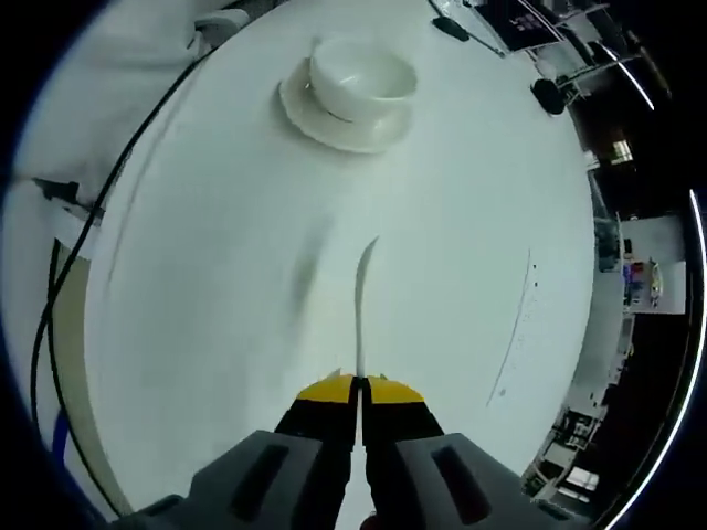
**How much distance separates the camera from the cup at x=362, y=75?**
18.1 centimeters

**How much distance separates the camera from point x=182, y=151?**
16.1 centimeters

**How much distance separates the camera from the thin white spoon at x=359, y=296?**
22.2 centimeters

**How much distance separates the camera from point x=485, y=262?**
28.3 centimeters

